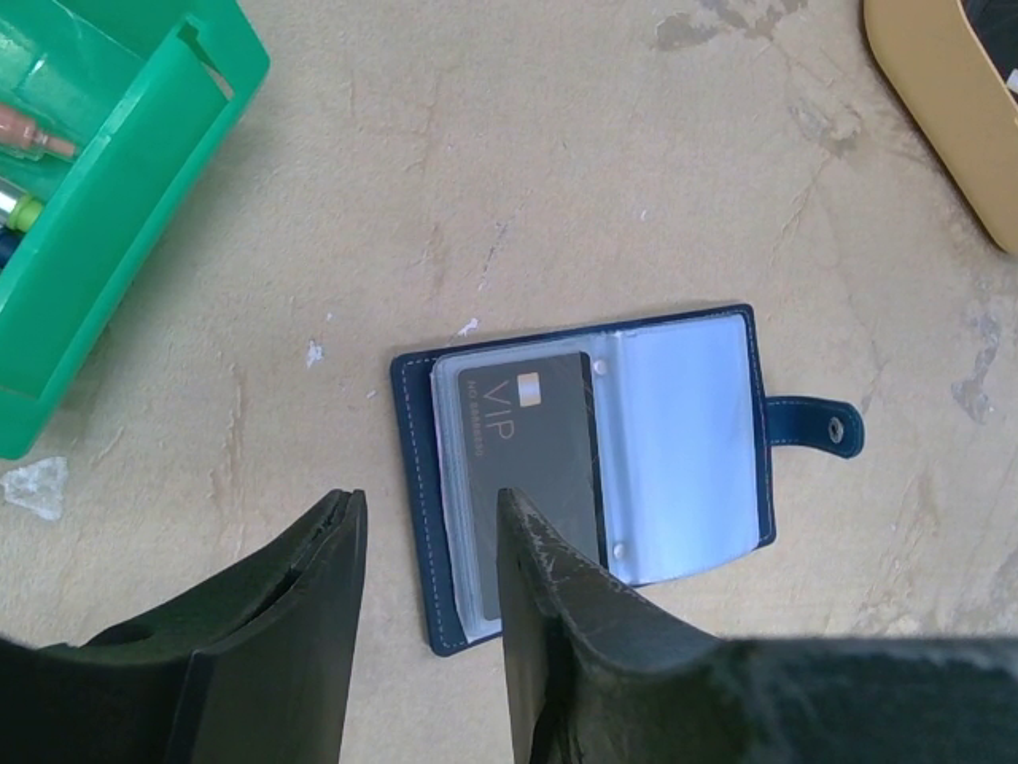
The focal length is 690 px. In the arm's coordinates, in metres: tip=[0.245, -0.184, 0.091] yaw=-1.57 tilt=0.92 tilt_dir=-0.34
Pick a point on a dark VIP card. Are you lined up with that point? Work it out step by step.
Dark VIP card: at (525, 448)
Going straight down, the gripper lands at: (339, 470)
Offset right in the image ≈ 0.061 m
Offset up in the image ≈ 0.007 m
Image right, in the arm's axes = (cos(yaw), sin(yaw)) = (cos(-1.57), sin(-1.57)) = (0.001, -1.000)
Image up, in the arm's axes = (-sin(yaw), cos(yaw)) = (1.000, 0.001)
Move = offset right × image right + offset up × image up = 0.061 × (0.001, -1.000) + 0.007 × (1.000, 0.001) = (0.007, -0.061) m
New position = tip + move = (0.245, -0.184) + (0.007, -0.061) = (0.252, -0.245) m
Distance to move = √(0.007² + (-0.061)²) = 0.061 m
Lined up (within 0.02 m)? 0.061 ≥ 0.02, so no
